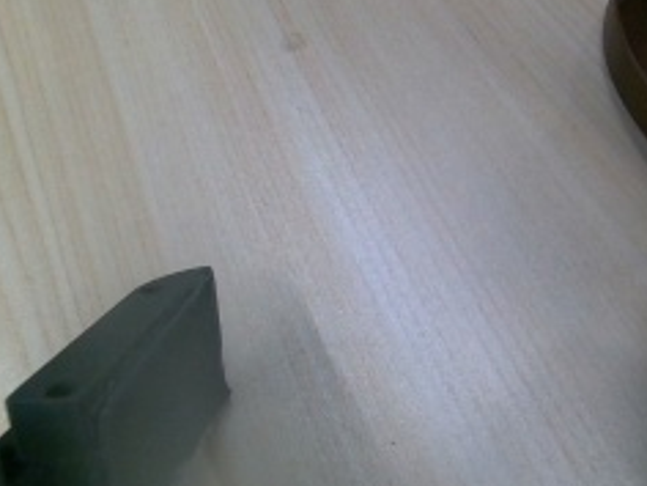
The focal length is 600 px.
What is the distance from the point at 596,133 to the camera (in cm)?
12.1

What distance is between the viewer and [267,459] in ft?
0.32

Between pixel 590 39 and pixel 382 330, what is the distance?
88 millimetres

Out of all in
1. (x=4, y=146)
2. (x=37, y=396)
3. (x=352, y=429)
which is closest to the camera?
(x=37, y=396)

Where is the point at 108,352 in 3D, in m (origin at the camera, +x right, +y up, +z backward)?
(-0.024, -0.012, -0.071)

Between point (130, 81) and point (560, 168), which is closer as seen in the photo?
point (560, 168)

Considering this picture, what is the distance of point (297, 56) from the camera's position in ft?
0.47

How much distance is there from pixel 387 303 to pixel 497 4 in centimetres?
8.6

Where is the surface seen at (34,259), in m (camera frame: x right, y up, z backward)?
(-0.055, -0.003, -0.123)

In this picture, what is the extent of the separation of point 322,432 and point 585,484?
43mm

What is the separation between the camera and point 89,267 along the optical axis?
0.12 metres

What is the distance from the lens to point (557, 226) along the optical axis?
0.364 ft

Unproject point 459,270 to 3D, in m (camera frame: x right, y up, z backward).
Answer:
(0.026, -0.005, -0.109)

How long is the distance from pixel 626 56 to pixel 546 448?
0.08 metres

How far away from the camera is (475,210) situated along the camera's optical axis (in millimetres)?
115

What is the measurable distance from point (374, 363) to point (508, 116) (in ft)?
0.20

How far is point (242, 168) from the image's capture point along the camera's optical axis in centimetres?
12.8

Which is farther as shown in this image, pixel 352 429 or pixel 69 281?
pixel 69 281

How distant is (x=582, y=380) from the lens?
0.312 feet

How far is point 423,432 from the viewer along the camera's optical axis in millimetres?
95

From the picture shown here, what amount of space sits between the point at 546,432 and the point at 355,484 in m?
0.03

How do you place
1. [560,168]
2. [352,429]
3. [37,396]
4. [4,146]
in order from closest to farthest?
[37,396] < [352,429] < [560,168] < [4,146]
